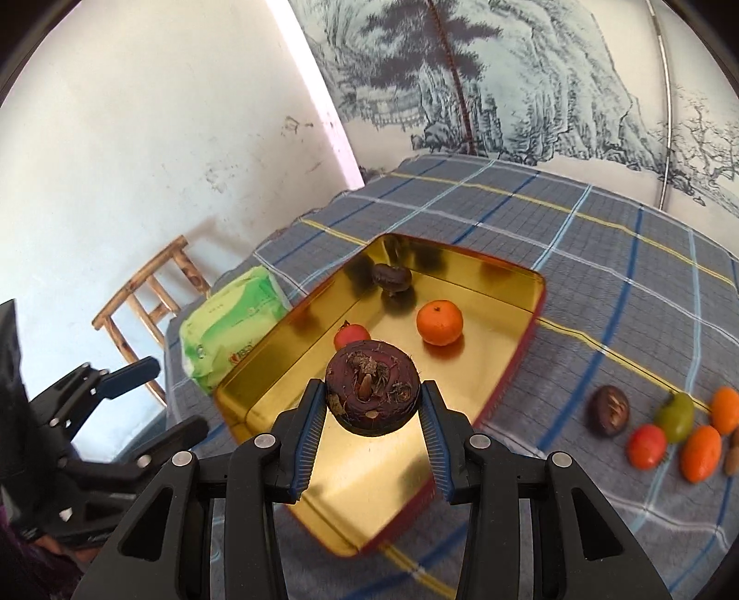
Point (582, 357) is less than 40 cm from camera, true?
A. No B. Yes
B. Yes

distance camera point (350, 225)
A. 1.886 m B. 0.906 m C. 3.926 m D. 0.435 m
D. 0.435 m

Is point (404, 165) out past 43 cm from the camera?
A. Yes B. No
A. Yes

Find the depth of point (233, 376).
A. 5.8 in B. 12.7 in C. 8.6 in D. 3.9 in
C. 8.6 in

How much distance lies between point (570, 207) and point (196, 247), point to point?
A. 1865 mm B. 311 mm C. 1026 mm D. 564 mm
C. 1026 mm

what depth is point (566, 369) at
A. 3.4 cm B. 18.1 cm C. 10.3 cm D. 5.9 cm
B. 18.1 cm

